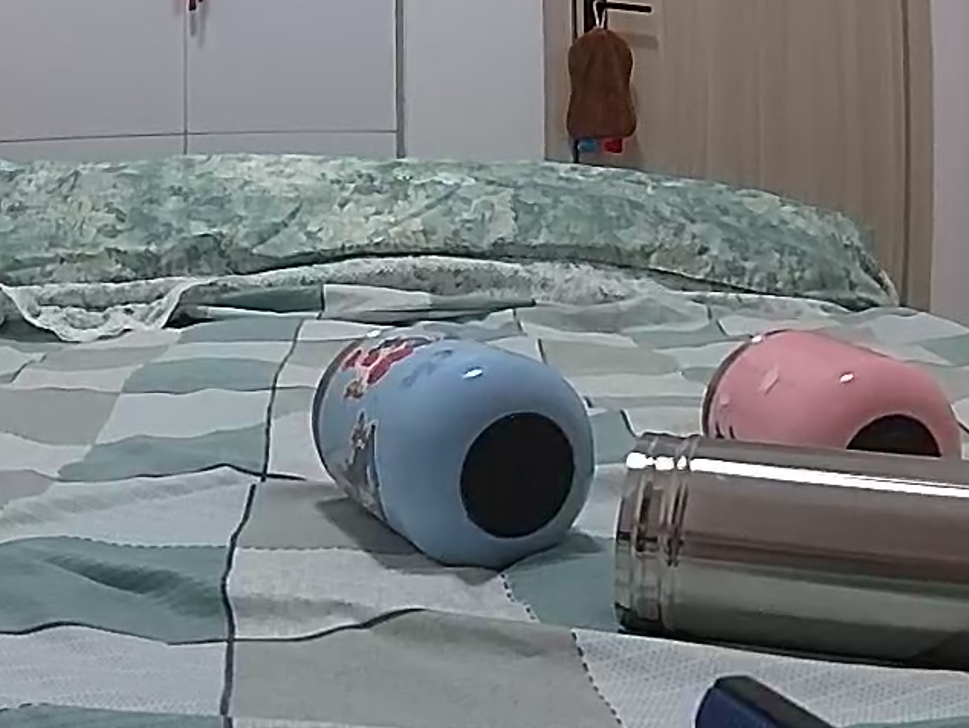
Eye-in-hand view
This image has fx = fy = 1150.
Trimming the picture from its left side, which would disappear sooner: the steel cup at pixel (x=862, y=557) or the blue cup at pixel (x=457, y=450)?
the blue cup
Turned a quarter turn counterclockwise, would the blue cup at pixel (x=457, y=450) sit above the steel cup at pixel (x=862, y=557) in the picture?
no
